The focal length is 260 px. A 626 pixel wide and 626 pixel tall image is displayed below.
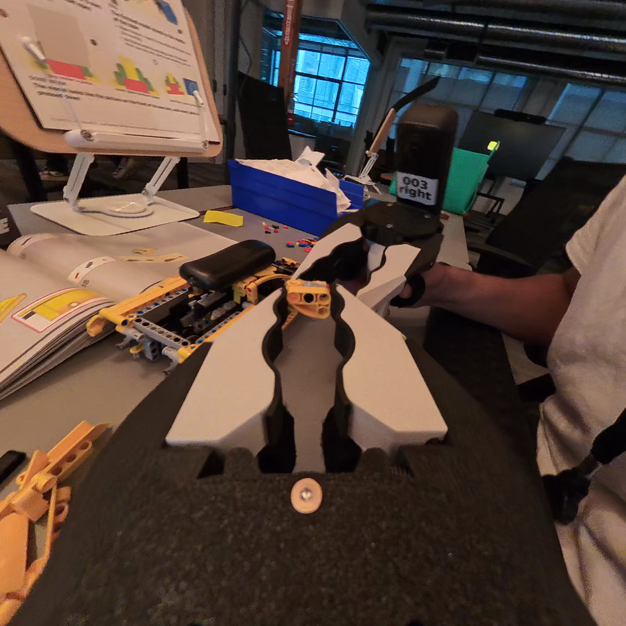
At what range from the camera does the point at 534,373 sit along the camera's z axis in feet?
2.34

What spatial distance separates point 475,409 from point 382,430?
27 millimetres

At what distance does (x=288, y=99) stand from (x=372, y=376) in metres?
4.87

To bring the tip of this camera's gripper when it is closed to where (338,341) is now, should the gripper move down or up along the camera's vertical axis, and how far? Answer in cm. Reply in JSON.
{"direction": "down", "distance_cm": 2.7}

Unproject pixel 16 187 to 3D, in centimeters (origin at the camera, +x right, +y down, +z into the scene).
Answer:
(-214.6, -90.9, 190.0)

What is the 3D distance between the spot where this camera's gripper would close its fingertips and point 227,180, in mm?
868

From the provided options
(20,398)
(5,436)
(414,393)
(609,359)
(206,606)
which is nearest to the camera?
(206,606)

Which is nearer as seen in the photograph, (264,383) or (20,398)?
(264,383)

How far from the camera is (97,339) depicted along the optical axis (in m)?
0.24

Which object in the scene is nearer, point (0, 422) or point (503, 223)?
point (0, 422)

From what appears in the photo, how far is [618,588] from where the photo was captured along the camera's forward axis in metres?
0.18

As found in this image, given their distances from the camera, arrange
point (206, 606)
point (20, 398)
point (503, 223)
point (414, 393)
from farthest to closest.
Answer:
point (503, 223)
point (20, 398)
point (414, 393)
point (206, 606)

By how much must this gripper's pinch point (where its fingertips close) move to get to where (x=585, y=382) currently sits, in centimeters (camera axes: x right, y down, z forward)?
(24.2, 7.6, 8.1)

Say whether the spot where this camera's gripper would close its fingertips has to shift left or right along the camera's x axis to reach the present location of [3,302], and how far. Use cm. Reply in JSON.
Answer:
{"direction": "left", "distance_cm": 25.8}

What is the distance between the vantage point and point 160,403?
72 mm

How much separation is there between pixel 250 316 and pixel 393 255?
154 millimetres

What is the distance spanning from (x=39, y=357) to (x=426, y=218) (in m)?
0.34

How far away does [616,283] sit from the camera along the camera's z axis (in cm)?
22.0

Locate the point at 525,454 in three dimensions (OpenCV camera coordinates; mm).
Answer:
(170, 113, 210)

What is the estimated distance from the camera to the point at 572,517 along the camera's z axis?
0.657 ft

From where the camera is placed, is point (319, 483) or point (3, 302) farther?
point (3, 302)

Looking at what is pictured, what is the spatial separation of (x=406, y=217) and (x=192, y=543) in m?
0.27

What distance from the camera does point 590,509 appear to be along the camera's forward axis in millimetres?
206

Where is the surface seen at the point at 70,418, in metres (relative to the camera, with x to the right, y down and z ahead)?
(-0.171, 0.075, 0.185)

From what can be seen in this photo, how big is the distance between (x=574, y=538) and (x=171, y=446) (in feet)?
1.04

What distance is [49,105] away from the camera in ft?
1.00

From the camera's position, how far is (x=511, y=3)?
351.2cm
